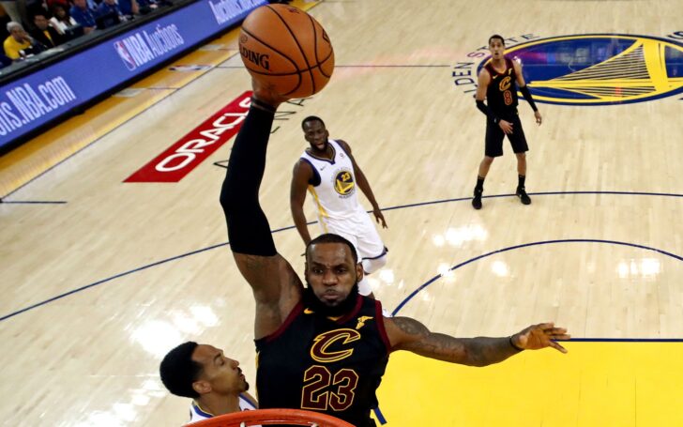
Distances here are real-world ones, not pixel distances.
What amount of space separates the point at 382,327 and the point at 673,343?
11.4 ft

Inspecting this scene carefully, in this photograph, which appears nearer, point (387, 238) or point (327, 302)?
point (327, 302)

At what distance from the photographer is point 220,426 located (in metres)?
2.51

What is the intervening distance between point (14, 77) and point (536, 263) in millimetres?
8345

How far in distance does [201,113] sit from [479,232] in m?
6.15

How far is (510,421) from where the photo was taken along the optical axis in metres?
4.62

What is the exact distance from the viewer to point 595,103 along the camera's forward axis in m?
10.2

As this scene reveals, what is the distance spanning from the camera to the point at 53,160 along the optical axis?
1030cm

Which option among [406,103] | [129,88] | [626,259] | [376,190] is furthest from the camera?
[129,88]

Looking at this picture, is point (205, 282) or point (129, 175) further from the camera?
point (129, 175)

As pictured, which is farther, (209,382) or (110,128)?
(110,128)

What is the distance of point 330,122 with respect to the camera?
10.5 meters

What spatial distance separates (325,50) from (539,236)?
4.50m

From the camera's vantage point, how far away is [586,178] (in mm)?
7953

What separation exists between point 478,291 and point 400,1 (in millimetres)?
13184

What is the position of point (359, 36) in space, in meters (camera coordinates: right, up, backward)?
(0.39, 3.82, -15.16)

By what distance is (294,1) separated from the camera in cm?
1856

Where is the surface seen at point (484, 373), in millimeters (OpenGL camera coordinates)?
(1028, -1152, -5059)

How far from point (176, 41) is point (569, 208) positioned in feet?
32.4

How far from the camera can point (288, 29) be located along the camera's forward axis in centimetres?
285

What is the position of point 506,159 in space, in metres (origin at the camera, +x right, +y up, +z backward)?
(2.03, 0.67, -8.68)

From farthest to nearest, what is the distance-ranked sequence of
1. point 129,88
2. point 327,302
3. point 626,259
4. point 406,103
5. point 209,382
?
point 129,88 > point 406,103 > point 626,259 > point 209,382 > point 327,302

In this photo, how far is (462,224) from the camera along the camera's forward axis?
7262 mm
